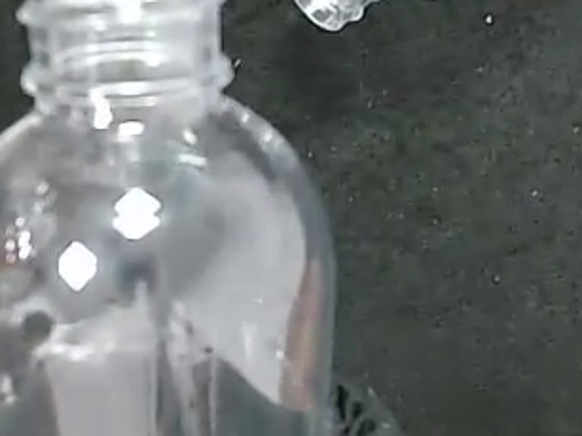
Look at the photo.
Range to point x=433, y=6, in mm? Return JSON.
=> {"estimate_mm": 206}
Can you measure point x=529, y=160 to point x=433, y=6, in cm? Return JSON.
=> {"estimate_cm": 4.2}
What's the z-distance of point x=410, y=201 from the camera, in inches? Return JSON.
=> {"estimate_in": 7.9}
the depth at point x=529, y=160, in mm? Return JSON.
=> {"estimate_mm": 208}
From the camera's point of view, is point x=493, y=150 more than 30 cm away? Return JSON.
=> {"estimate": false}
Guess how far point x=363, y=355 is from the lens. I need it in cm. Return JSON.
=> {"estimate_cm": 19.6}
